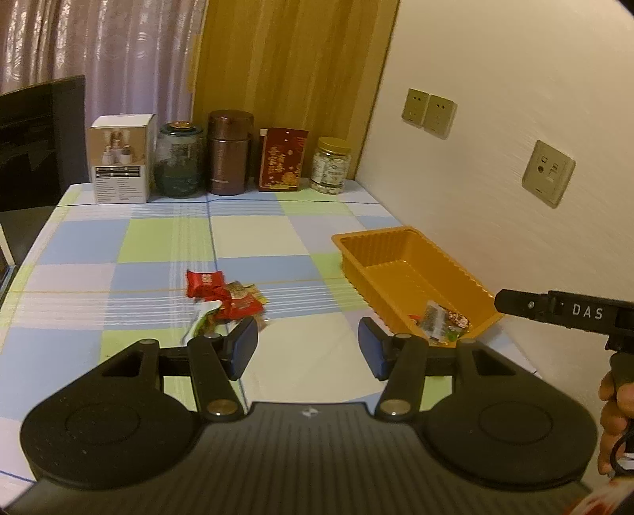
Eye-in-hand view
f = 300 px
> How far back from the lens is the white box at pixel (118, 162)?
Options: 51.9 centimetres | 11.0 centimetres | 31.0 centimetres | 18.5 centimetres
51.9 centimetres
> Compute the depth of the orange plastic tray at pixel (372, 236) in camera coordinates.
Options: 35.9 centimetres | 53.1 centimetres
53.1 centimetres
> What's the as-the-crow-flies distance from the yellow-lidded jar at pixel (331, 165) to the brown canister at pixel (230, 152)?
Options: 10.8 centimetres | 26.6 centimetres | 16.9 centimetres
26.6 centimetres
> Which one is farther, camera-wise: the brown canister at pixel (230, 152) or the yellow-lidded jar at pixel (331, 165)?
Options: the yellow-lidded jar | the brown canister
the yellow-lidded jar
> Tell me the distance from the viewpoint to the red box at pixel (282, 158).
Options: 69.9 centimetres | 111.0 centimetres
69.9 centimetres
